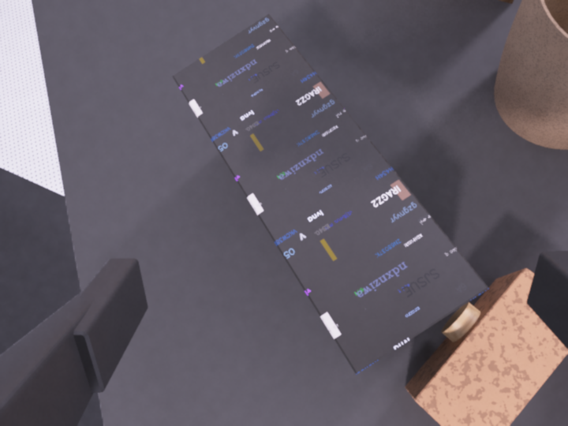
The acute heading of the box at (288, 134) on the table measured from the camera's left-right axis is 59 deg.
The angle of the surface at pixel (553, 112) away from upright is 5 deg.
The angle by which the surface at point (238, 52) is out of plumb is 90 deg.
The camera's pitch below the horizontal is 71 deg.
